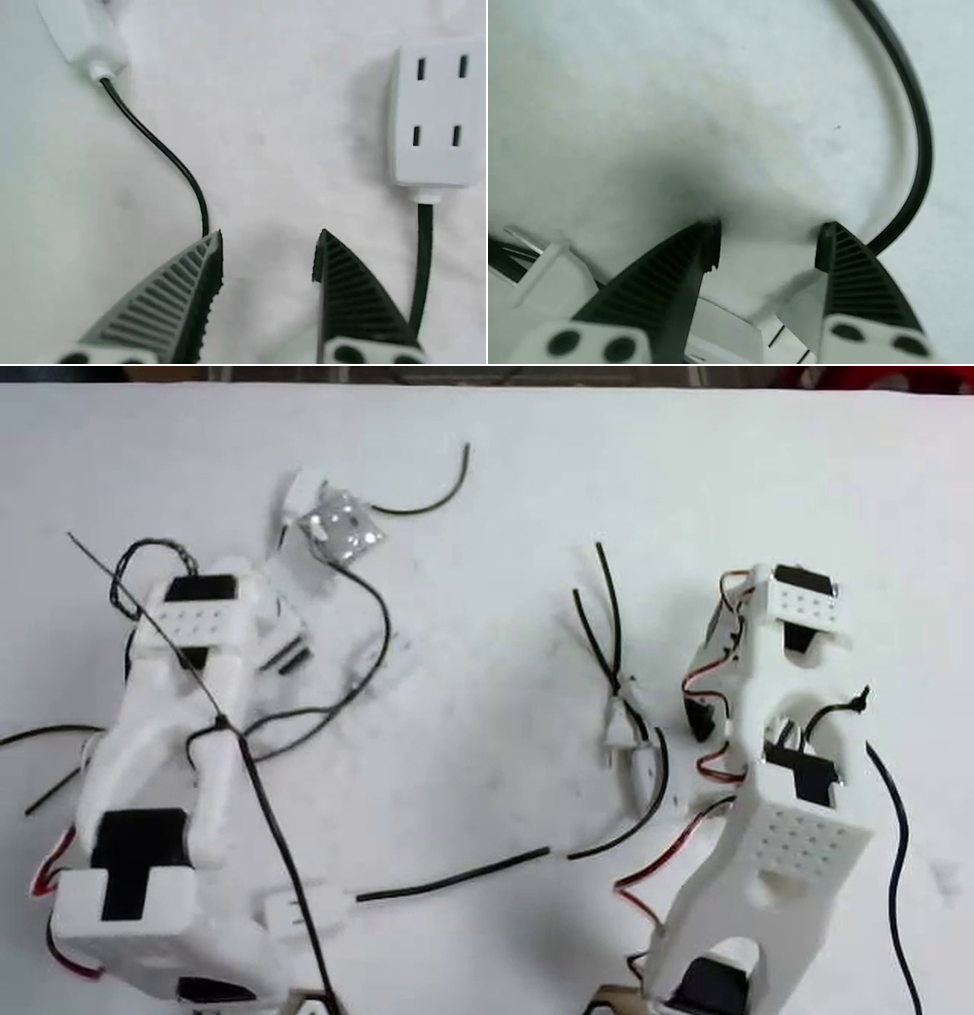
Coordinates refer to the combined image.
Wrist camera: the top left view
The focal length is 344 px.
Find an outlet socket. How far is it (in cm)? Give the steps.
Pixel: (437, 113)
Opposite edges: (427, 186), (441, 39)
Size in pixels = √((441 - 427)² + (186 - 39)²) = 148 px
True size ≈ 5.4 cm
Depth = focal length × true size / size in pixels = 344 × 5.4 / 148 = 12.6 cm
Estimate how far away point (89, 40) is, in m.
0.16
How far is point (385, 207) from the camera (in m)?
0.14
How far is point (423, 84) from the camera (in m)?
0.13
